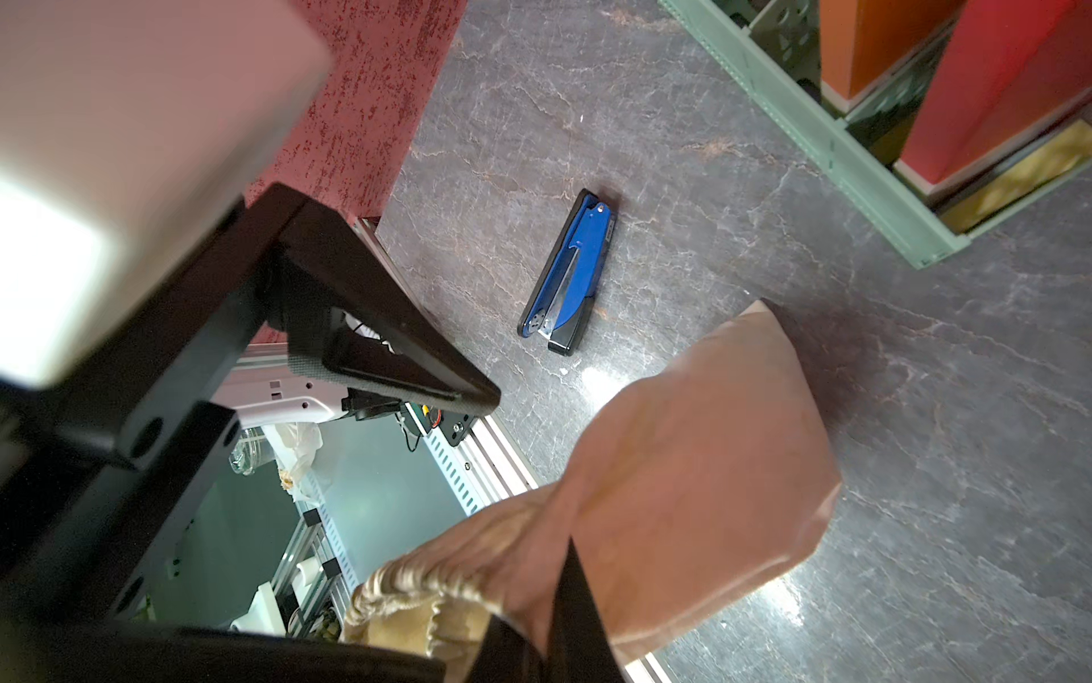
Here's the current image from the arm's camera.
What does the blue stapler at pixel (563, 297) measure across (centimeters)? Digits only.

5.5

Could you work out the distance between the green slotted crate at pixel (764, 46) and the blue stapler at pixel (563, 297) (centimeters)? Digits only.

23.5

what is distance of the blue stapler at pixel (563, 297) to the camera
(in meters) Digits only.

0.395

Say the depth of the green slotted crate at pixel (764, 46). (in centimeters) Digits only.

24.8

